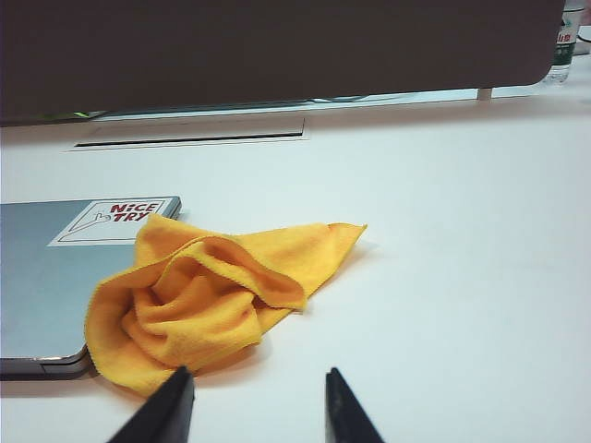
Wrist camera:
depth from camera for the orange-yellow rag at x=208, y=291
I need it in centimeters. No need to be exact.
I'd say 31 centimeters.

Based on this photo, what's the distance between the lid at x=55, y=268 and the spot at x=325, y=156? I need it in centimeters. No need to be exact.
Looks like 35 centimeters.

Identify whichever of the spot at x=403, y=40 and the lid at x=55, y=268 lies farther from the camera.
The spot at x=403, y=40 is further away.

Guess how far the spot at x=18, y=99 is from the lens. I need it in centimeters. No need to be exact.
78 centimeters from the camera.

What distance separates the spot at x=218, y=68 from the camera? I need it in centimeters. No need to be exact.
About 72 centimeters.

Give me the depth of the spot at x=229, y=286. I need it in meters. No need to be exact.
About 0.31 meters.

